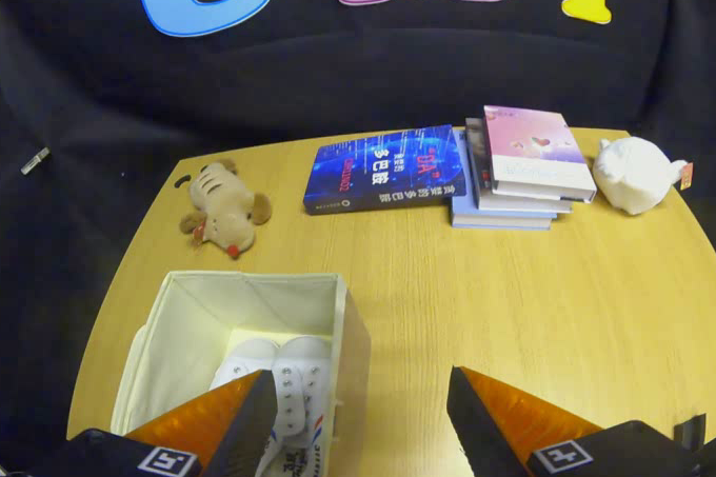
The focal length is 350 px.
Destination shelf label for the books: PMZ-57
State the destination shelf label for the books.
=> The destination shelf label for the books is PMZ-57.
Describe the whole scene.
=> A light wooden table stands in front of a black cloth backdrop, holding a plush toy, some books, a round white object and an open cream-coloured bin with white shoes inside. Two dark gripper fingers with orange parts reach in from the bottom of the view.
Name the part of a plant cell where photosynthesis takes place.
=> Photosynthesis takes place in the chloroplasts.
How big is the blue book at (383, 169) along its longest side? Answer in m. Format: JSON
=> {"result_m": 0.272}
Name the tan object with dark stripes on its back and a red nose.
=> A plush animal toy.
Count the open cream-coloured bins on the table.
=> There is one open cream-coloured bin.
